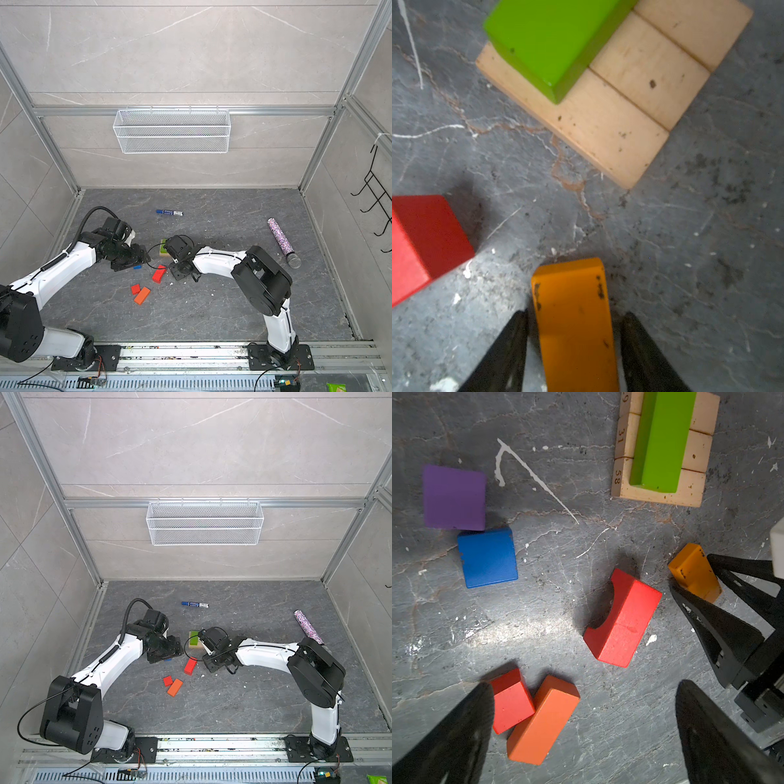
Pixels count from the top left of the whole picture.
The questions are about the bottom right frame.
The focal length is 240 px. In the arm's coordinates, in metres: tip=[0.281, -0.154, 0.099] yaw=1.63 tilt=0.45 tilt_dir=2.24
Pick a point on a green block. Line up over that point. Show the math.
Green block: at (662, 433)
Spot straight below the gripper: (537, 609)
Error right in the picture ≈ 0.075 m
Error up in the picture ≈ 0.111 m
Picture right, in the arm's axes = (cos(yaw), sin(yaw)) = (cos(1.63), sin(1.63)) = (-0.059, 0.998)
Picture up, in the arm's axes = (-sin(yaw), cos(yaw)) = (-0.998, -0.059)
Move = error right * picture right + error up * picture up = 0.075 * (-0.059, 0.998) + 0.111 * (-0.998, -0.059) = (-0.115, 0.068) m
Goal = tip + move = (0.281, -0.154) + (-0.115, 0.068) = (0.166, -0.086) m
Length of the move = sqrt((-0.115)^2 + 0.068^2) = 0.134 m
Lined up to begin with (within 0.02 m)? 0.134 >= 0.02, so no
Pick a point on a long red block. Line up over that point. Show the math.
Long red block: at (626, 618)
Spot straight below the gripper: (537, 609)
Error right in the picture ≈ 0.057 m
Error up in the picture ≈ -0.003 m
Picture right, in the arm's axes = (cos(yaw), sin(yaw)) = (cos(1.63), sin(1.63)) = (-0.059, 0.998)
Picture up, in the arm's axes = (-sin(yaw), cos(yaw)) = (-0.998, -0.059)
Move = error right * picture right + error up * picture up = 0.057 * (-0.059, 0.998) + (-0.003) * (-0.998, -0.059) = (0.000, 0.057) m
Goal = tip + move = (0.281, -0.154) + (0.000, 0.057) = (0.281, -0.097) m
Length of the move = sqrt(0.000^2 + 0.057^2) = 0.057 m
Lined up to begin with (within 0.02 m)? 0.057 >= 0.02, so no
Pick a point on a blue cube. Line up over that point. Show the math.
Blue cube: at (488, 558)
Spot straight below the gripper: (537, 609)
Error right in the picture ≈ -0.031 m
Error up in the picture ≈ 0.041 m
Picture right, in the arm's axes = (cos(yaw), sin(yaw)) = (cos(1.63), sin(1.63)) = (-0.059, 0.998)
Picture up, in the arm's axes = (-sin(yaw), cos(yaw)) = (-0.998, -0.059)
Move = error right * picture right + error up * picture up = -0.031 * (-0.059, 0.998) + 0.041 * (-0.998, -0.059) = (-0.039, -0.033) m
Goal = tip + move = (0.281, -0.154) + (-0.039, -0.033) = (0.242, -0.187) m
Length of the move = sqrt((-0.039)^2 + (-0.033)^2) = 0.051 m
Lined up to begin with (within 0.02 m)? 0.051 >= 0.02, so no
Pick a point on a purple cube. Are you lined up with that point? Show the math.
Purple cube: at (454, 498)
Spot straight below the gripper: (537, 609)
Error right in the picture ≈ -0.045 m
Error up in the picture ≈ 0.073 m
Picture right, in the arm's axes = (cos(yaw), sin(yaw)) = (cos(1.63), sin(1.63)) = (-0.059, 0.998)
Picture up, in the arm's axes = (-sin(yaw), cos(yaw)) = (-0.998, -0.059)
Move = error right * picture right + error up * picture up = -0.045 * (-0.059, 0.998) + 0.073 * (-0.998, -0.059) = (-0.070, -0.049) m
Goal = tip + move = (0.281, -0.154) + (-0.070, -0.049) = (0.211, -0.203) m
Length of the move = sqrt((-0.070)^2 + (-0.049)^2) = 0.085 m
Lined up (within 0.02 m)? 0.085 >= 0.02, so no
